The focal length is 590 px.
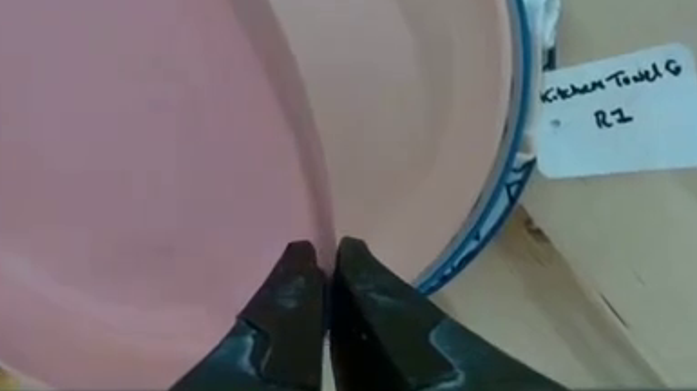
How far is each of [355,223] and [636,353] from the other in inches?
4.19

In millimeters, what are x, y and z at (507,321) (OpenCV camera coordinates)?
(59, 48, 235)

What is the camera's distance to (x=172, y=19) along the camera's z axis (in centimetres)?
11.1

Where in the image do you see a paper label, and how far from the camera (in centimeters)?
(621, 114), 19.6 centimeters

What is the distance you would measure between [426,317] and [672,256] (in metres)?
0.171

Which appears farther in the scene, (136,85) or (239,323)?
(136,85)

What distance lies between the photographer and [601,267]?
0.223 metres

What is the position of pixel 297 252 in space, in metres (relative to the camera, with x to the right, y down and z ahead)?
(-0.009, 0.009, 0.097)

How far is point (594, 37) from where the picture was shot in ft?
0.744

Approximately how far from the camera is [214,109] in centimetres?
12.0

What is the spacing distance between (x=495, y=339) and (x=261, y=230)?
0.136 m

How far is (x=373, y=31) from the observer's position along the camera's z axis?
0.237m

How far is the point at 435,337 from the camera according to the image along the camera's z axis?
70 millimetres

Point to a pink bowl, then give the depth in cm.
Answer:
[381,51], 23.6 cm

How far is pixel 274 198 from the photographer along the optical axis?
12.6 cm

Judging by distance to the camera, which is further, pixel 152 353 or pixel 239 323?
pixel 152 353

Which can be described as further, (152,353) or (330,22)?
(330,22)

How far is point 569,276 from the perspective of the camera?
0.227 m
